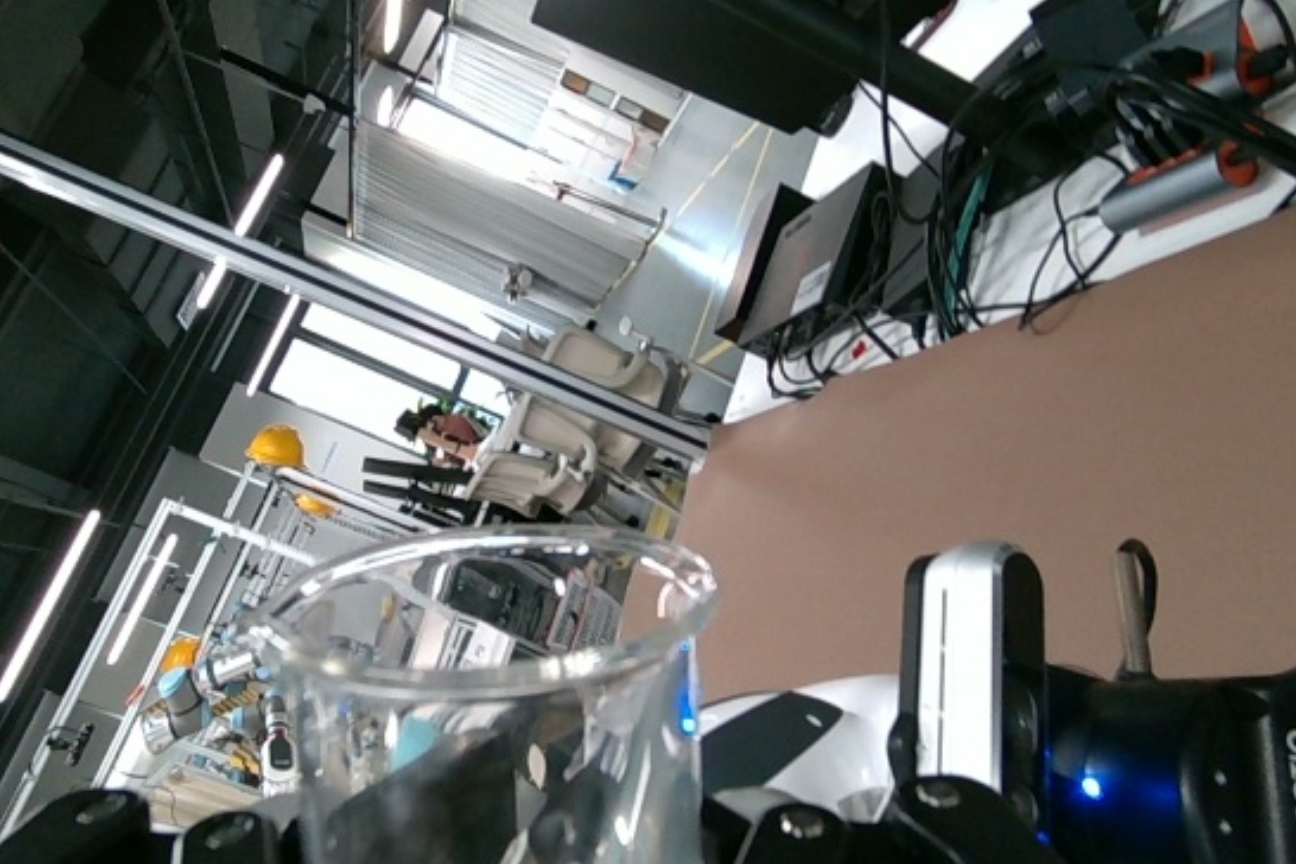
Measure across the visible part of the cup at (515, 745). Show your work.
Physical size ≈ 4.4 cm
Opposite edges: (300, 745), (696, 745)
Size in pixels = 696 − 300 = 396 px
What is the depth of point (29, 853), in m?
0.09
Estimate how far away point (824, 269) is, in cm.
103.3
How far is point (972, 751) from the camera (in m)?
0.19
